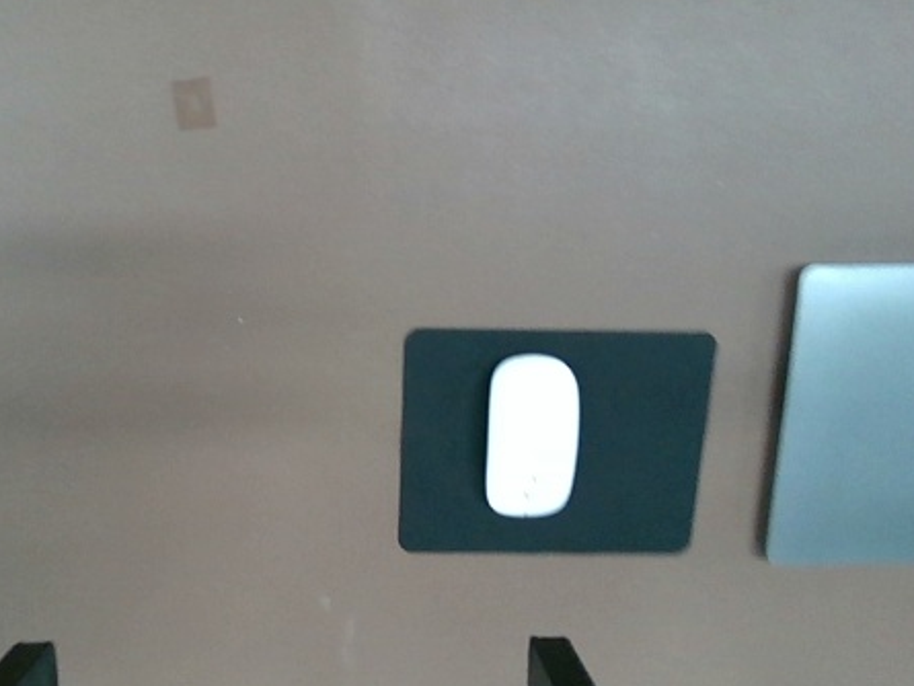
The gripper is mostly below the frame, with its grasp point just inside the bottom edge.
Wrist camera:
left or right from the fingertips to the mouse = right
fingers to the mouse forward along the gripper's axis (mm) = 368
